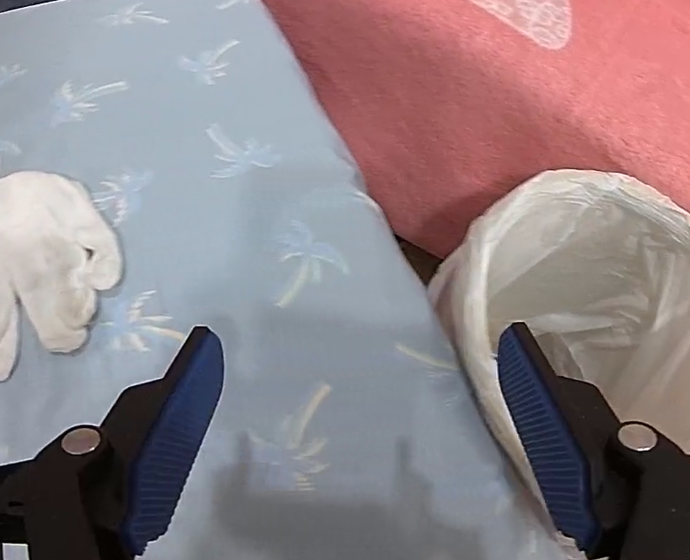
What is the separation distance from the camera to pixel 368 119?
0.458 meters

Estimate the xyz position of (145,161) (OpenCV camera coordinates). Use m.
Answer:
(-0.121, -0.068, 0.300)

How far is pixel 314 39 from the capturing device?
17.23 inches

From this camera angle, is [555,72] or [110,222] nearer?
[110,222]

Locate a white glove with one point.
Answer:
(37,248)

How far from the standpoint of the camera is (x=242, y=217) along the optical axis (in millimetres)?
294

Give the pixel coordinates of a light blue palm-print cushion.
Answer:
[194, 183]

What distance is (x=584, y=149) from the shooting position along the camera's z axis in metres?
0.351

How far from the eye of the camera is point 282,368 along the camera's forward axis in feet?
0.845

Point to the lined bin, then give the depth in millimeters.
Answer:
(655,235), 352 millimeters

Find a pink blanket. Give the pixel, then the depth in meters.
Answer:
(523, 62), 0.351 meters

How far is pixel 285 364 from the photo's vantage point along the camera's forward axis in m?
0.259

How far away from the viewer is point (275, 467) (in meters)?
0.234

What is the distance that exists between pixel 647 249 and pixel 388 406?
0.818 ft

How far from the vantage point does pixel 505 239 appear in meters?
0.314

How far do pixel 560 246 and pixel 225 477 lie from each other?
287 millimetres

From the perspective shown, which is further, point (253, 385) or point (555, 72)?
point (555, 72)

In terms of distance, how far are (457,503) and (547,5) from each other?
390 millimetres

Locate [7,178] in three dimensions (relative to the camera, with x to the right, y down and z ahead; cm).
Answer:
(-18.9, -4.9, 25.2)

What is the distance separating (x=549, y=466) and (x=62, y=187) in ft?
0.916

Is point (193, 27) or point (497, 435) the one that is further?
point (193, 27)
